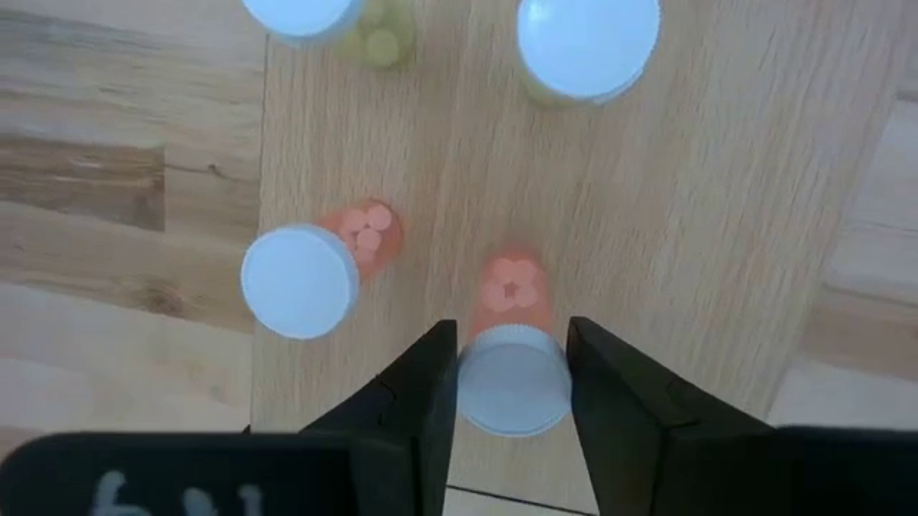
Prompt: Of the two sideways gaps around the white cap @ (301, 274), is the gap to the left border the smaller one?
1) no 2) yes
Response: 2

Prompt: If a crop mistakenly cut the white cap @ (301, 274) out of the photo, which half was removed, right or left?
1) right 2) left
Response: 2

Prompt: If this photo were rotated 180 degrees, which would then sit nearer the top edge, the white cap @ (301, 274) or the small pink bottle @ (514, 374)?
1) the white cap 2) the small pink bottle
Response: 2

